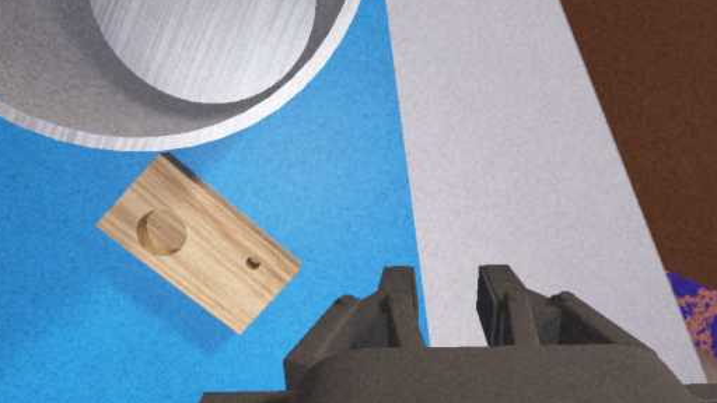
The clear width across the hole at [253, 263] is 0.6 cm.
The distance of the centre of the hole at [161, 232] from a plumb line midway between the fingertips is 11.5 cm.
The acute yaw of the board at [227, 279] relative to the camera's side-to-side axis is 43°.
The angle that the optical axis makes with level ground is 81°.
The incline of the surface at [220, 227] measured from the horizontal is 0°.
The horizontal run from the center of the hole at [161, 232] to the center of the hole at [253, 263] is 4.2 cm.
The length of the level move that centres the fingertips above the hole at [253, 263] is 7.6 cm.
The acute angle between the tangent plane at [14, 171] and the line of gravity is 90°.
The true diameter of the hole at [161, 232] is 2.1 cm.
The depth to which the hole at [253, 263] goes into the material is 1.3 cm.
